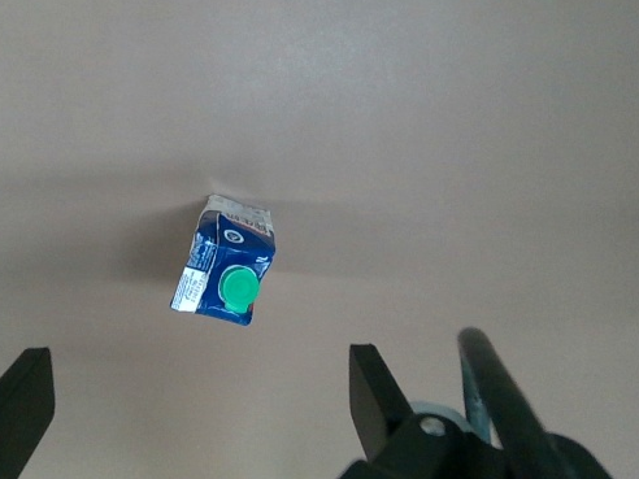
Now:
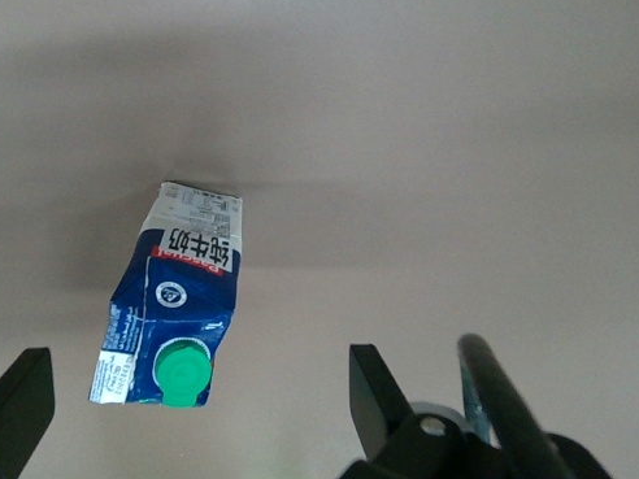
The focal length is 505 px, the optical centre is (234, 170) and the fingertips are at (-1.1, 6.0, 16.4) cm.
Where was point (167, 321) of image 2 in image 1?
[232, 250]
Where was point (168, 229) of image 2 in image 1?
[223, 211]
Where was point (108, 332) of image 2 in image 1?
[192, 253]
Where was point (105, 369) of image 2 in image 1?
[186, 281]
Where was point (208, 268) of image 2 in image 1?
[256, 230]
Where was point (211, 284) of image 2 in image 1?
[259, 236]
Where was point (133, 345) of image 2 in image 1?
[207, 265]
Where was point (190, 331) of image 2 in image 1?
[245, 261]
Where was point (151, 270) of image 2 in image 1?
[220, 220]
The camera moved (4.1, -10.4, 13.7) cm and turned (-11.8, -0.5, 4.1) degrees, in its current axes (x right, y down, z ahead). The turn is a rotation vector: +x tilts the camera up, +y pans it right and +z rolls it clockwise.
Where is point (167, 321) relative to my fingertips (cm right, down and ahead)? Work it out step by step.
Same point in image 1: (232, 250)
Lens distortion: small
Corrected for the turn = (232, 250) rotated by (11.8, 0.5, -4.1) degrees = (238, 145)
Disparity in y = 145 - 321 = -176 px
Pixels from centre = 145 - 170 = -25 px
Depth = (focal length × move down - pixels from centre × move ahead) / disparity = (505 × (-10.4) - (-25) × 13.7) / (-176) = (-5252 - (-342.5)) / (-176) = -4909.5 / (-176) = 27.9 cm
Right of the camera = (x - centre x) × depth / focal length = (167 - 234) × 27.9 / 505 = -3.7 cm
Down from the camera = (y - centre y) × depth / focal length = (321 - 170) × 27.9 / 505 = 8.3 cm
Offset = (right, down, depth) - fingertips = (-3.7, 8.3, 27.9) - (-1.1, 6.0, 16.4) = (-2.6, 2.3, 11.5) cm
Between the fingers? no
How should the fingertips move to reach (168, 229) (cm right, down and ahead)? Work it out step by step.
Same point in image 1: (223, 211)
Lens distortion: small
Corrected for the turn = (223, 211) rotated by (11.8, 0.5, -4.1) degrees = (227, 107)
Disparity in y = 107 - 229 = -122 px
Pixels from centre = 107 - 170 = -63 px
Depth = (focal length × move down - pixels from centre × move ahead) / disparity = (505 × (-10.4) - (-63) × 13.7) / (-122) = (-5252 - (-863.1)) / (-122) = -4388.9 / (-122) = 36.0 cm
Right of the camera = (x - centre x) × depth / focal length = (168 - 234) × 36.0 / 505 = -4.7 cm
Down from the camera = (y - centre y) × depth / focal length = (229 - 170) × 36.0 / 505 = 4.2 cm
Offset = (right, down, depth) - fingertips = (-4.7, 4.2, 36.0) - (-1.1, 6.0, 16.4) = (-3.6, -1.8, 19.6) cm
Between the fingers? no
